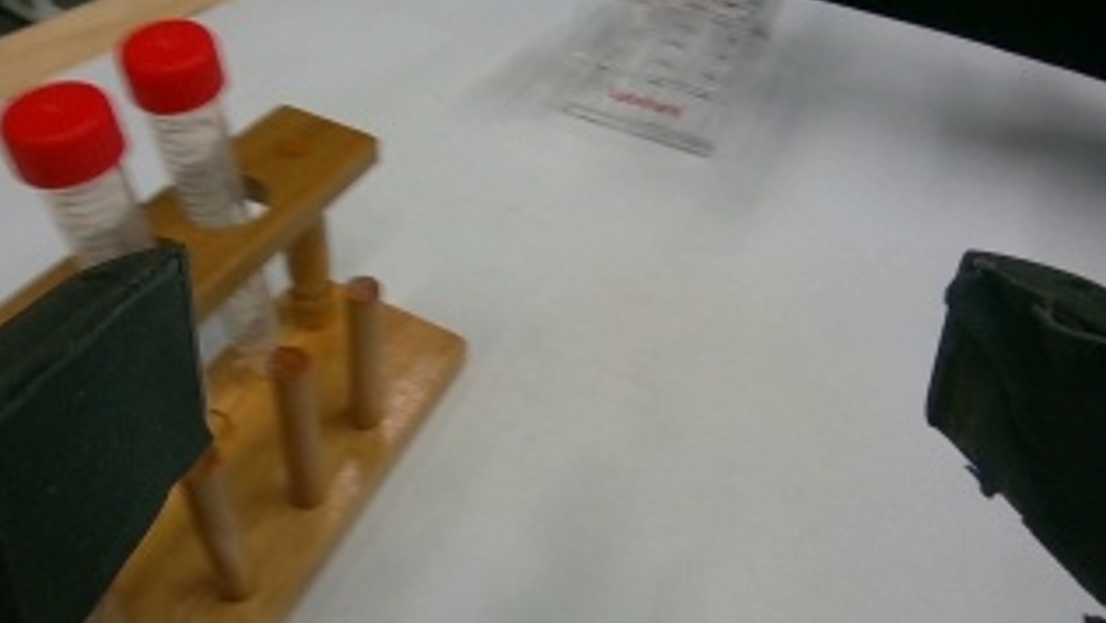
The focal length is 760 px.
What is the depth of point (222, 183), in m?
0.182
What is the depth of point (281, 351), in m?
0.176
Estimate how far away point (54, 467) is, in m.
0.063
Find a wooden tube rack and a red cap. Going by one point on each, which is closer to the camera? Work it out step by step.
Wooden tube rack: at (306, 155), depth ≈ 21.3 cm
Red cap: at (57, 131), depth ≈ 13.7 cm
Comparison: 13.7 < 21.3
Closer: red cap
